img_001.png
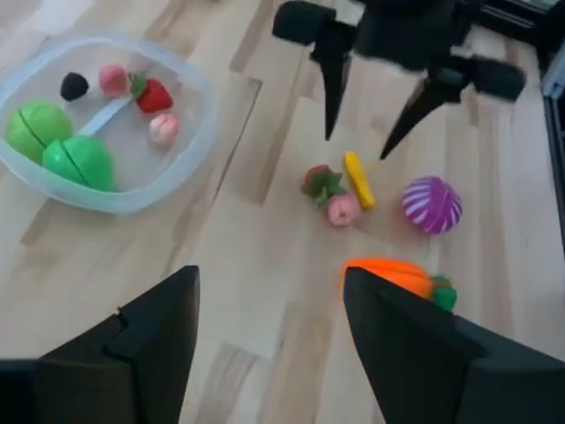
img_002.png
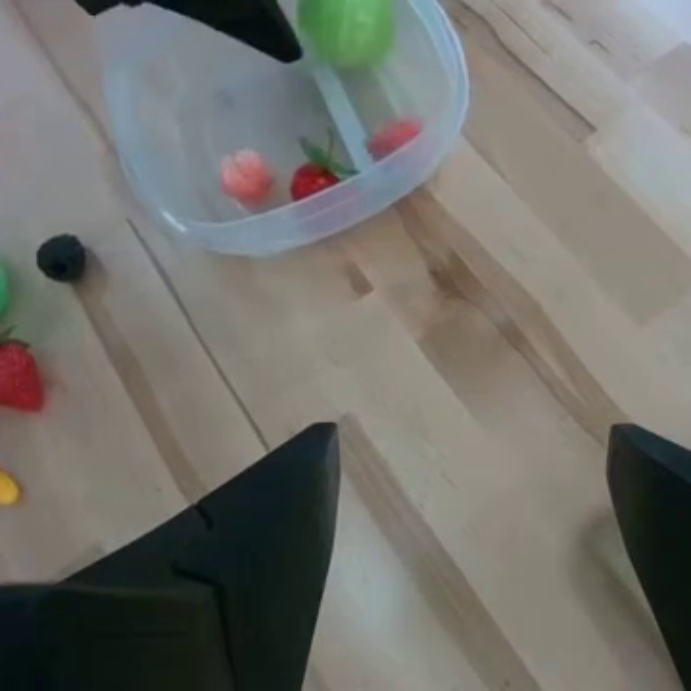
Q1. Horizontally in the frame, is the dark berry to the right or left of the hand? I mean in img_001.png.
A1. left

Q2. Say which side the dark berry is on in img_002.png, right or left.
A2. left

